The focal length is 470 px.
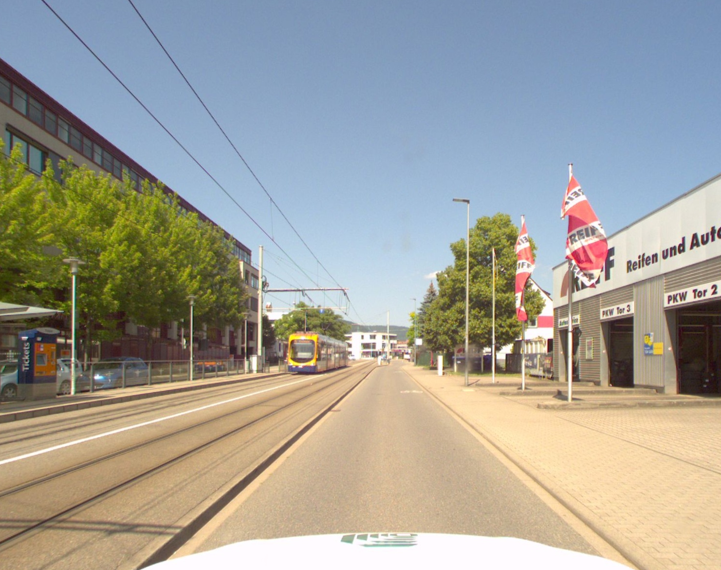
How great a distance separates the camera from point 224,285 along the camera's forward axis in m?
36.5

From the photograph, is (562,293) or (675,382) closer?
(675,382)

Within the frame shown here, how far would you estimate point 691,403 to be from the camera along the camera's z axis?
39.7 ft

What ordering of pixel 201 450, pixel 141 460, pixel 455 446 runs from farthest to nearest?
1. pixel 455 446
2. pixel 201 450
3. pixel 141 460

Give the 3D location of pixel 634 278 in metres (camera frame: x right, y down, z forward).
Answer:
(11.03, -0.18, 18.96)

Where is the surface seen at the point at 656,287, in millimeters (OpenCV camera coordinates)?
(10997, 142, 17386)

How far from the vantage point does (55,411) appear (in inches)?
438

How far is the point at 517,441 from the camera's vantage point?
755 centimetres

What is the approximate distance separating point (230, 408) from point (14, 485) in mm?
7469

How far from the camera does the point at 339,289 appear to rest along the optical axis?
37.6 m

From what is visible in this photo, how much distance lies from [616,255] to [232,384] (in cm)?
1843

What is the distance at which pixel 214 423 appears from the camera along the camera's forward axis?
9653 millimetres

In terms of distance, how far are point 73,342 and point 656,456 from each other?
54.5 feet

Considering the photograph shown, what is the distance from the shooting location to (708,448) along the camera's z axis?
6575 millimetres

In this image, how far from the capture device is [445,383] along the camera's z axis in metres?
24.5

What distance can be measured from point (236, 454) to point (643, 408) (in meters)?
10.3

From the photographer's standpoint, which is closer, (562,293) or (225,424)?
(225,424)

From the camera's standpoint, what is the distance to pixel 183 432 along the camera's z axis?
839 cm

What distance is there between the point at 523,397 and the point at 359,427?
25.8ft

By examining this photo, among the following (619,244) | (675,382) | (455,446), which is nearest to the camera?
(455,446)

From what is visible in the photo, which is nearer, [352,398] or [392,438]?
[392,438]

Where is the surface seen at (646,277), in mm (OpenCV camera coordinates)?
(11016, -222, 18069)

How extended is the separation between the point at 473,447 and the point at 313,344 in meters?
30.4
